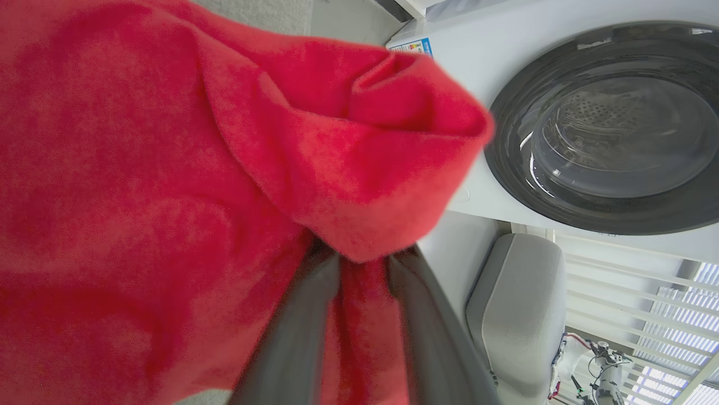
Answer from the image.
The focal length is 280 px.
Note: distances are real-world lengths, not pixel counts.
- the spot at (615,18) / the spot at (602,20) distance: 2.1 cm
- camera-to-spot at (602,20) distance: 38.1 cm
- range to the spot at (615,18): 38.1 cm
